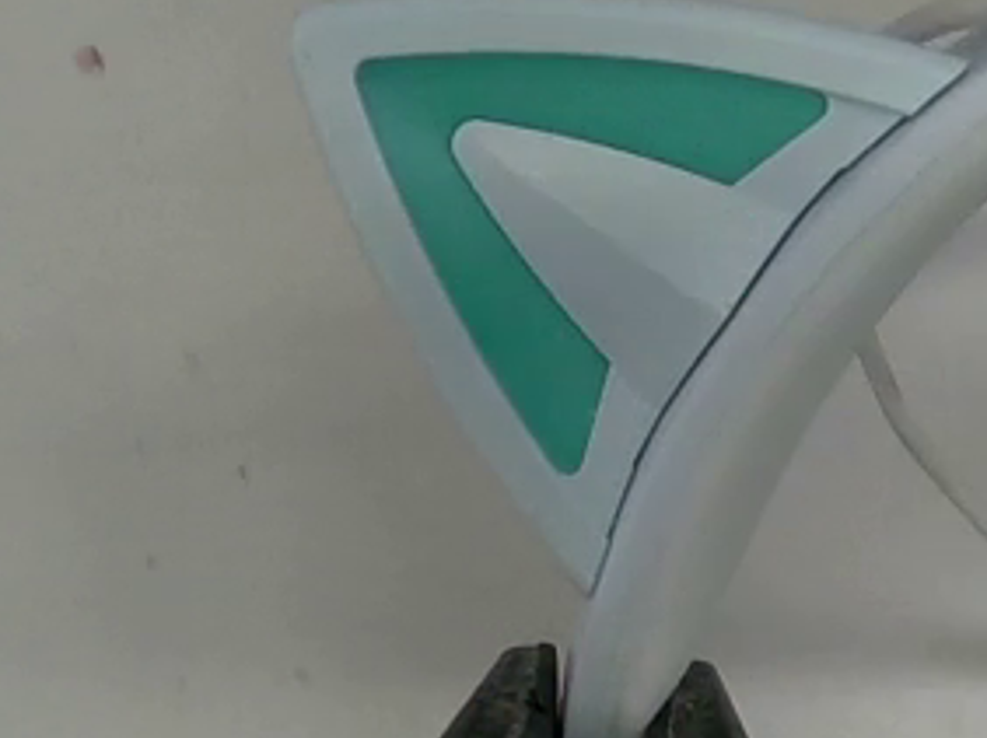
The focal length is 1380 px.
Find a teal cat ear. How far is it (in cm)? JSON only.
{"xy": [572, 173], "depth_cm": 11.5}
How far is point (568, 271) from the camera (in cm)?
11.7
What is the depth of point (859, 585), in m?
0.306
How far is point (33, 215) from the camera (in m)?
0.322
